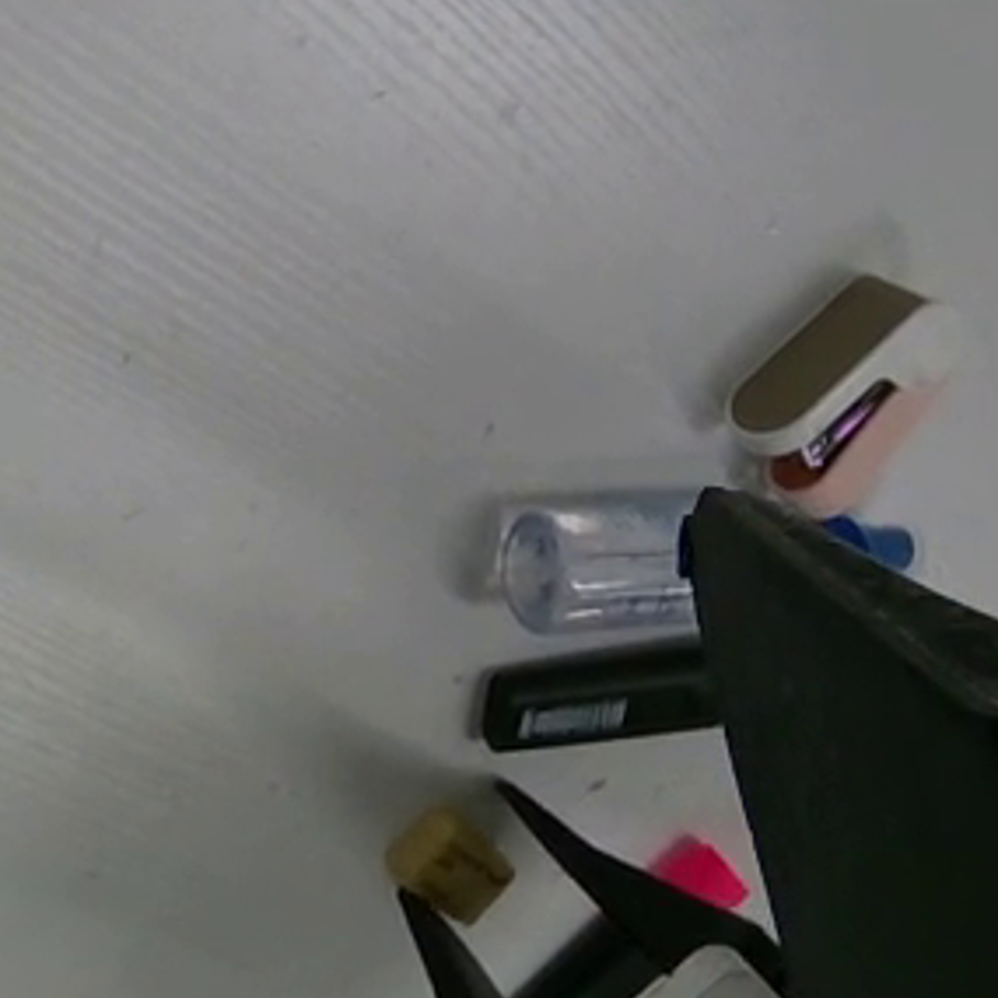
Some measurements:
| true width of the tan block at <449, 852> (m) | 0.03 |
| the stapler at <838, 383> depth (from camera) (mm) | 356 |
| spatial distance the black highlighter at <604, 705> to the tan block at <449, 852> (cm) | 6 |
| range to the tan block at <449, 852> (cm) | 38 |
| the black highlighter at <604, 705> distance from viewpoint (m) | 0.38 |
